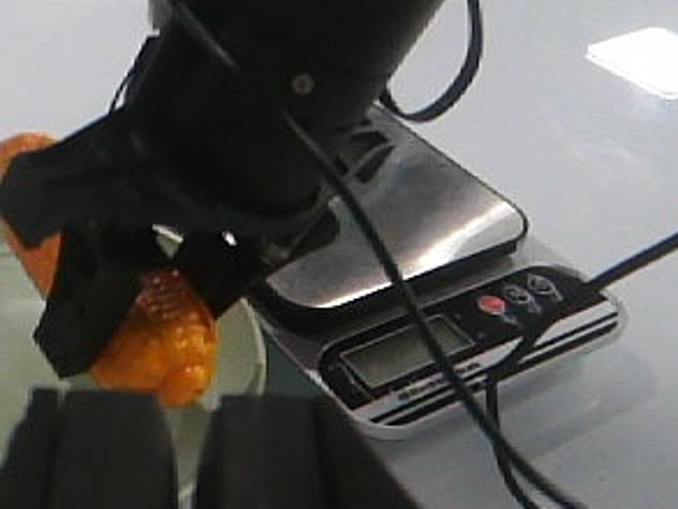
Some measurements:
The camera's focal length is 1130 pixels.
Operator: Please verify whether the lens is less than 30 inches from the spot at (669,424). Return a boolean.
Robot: true
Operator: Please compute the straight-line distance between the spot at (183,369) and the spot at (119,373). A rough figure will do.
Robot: It comes to 1 inch.
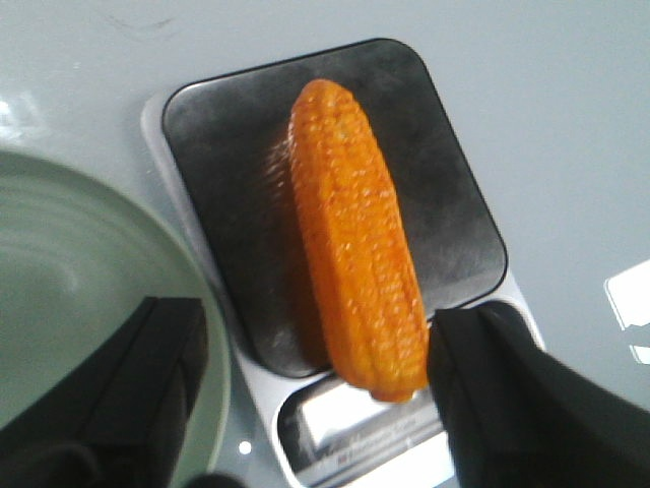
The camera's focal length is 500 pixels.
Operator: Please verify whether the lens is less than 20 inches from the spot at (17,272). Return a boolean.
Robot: true
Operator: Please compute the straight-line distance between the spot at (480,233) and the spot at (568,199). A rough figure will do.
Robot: It comes to 4 inches.
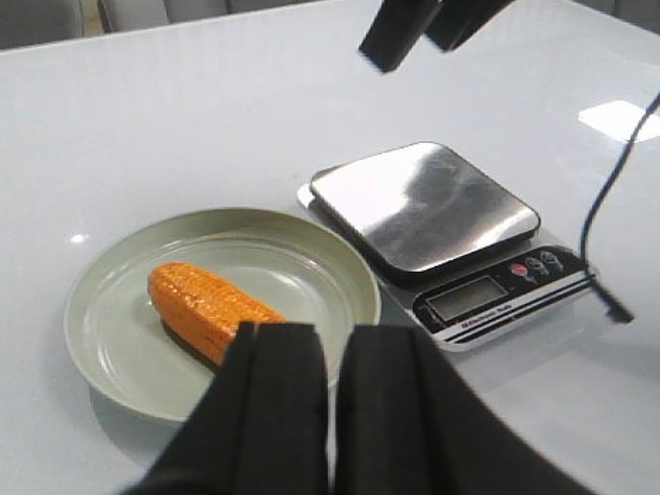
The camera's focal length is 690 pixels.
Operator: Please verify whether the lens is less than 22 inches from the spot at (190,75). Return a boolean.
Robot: false
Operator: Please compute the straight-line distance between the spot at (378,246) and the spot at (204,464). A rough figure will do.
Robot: It comes to 16 inches.
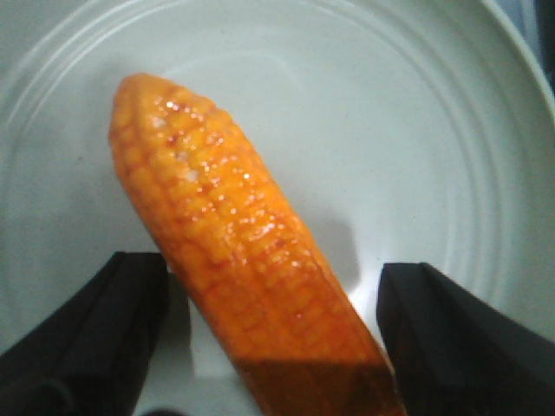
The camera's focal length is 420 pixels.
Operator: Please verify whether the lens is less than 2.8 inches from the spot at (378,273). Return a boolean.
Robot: false
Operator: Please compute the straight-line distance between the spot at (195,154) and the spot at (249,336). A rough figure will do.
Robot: It comes to 2 inches.
